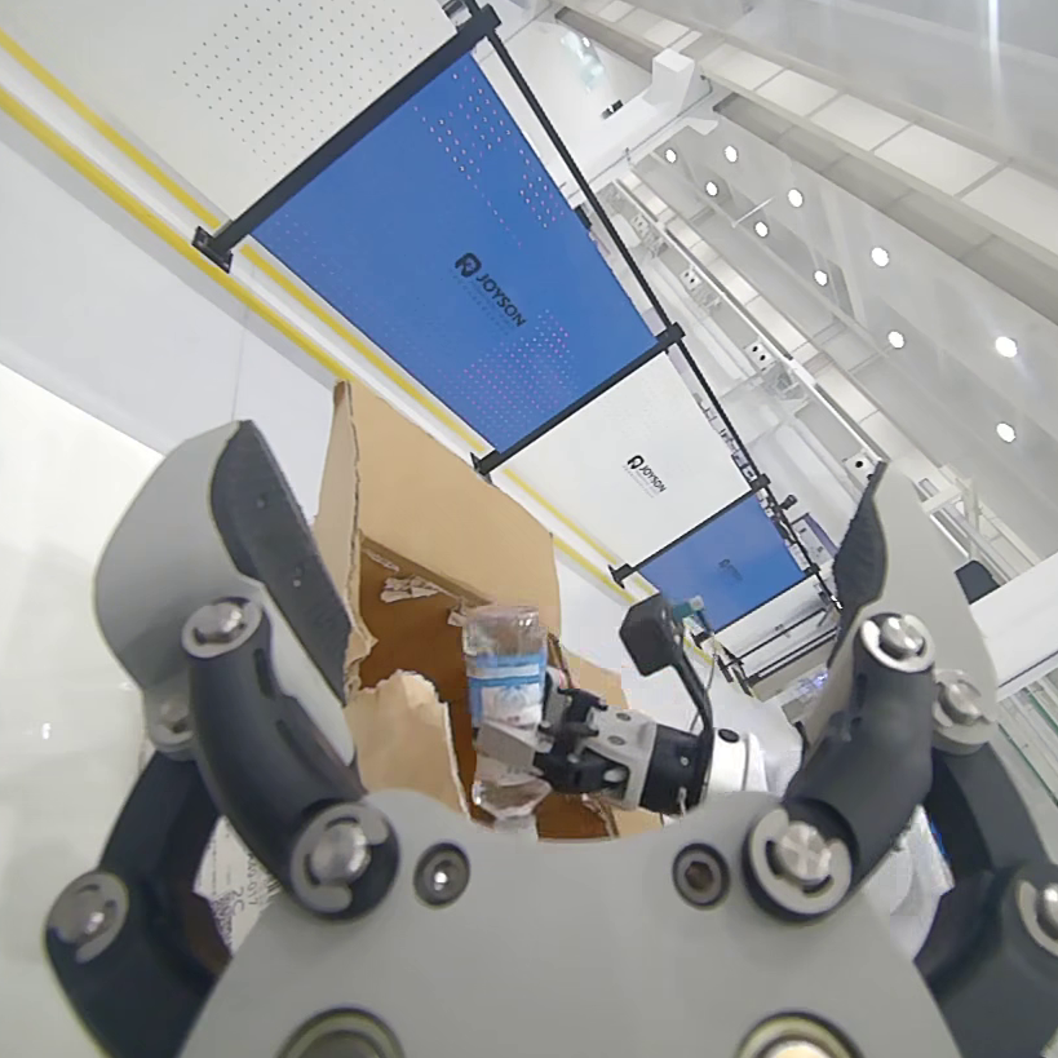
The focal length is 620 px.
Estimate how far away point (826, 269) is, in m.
9.71
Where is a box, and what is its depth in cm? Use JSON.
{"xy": [419, 541], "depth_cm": 49.5}
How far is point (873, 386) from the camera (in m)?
9.21
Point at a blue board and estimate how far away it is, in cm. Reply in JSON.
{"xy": [441, 239], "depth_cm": 223.1}
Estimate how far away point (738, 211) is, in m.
10.54
